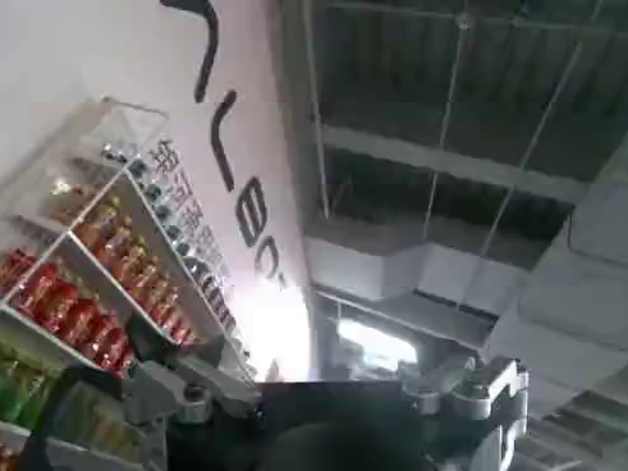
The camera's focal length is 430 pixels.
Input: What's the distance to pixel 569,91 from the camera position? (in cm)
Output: 200
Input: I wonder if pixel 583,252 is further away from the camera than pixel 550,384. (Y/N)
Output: N
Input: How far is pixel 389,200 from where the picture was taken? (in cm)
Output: 296
